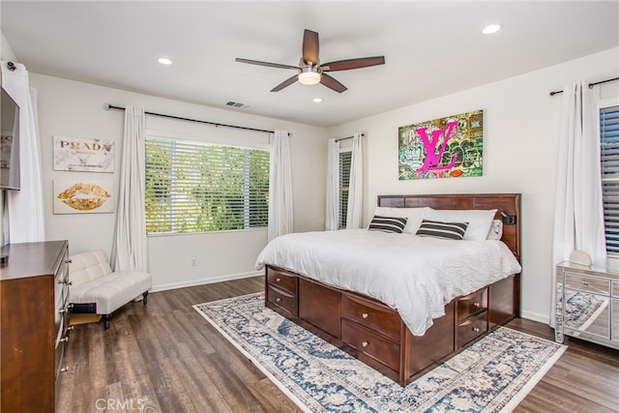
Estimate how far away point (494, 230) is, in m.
3.51
